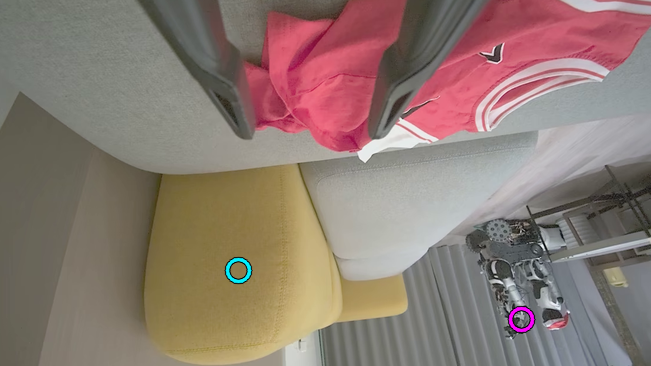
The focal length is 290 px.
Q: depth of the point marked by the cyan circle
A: 54 centimeters.
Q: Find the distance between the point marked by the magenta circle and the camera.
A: 255 centimeters.
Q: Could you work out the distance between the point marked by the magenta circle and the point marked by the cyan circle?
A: 288 centimeters.
